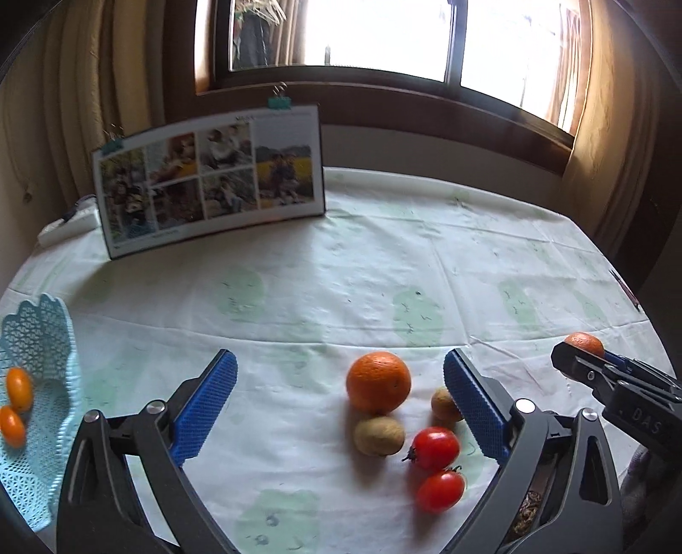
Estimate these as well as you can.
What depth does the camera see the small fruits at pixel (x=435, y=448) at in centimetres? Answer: Depth: 11.3 cm.
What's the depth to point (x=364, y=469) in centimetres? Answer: It's about 12.1 cm away.
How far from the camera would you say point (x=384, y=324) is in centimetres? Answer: Approximately 20.4 cm.
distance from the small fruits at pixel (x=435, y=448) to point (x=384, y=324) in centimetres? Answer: Estimated: 10.8 cm.
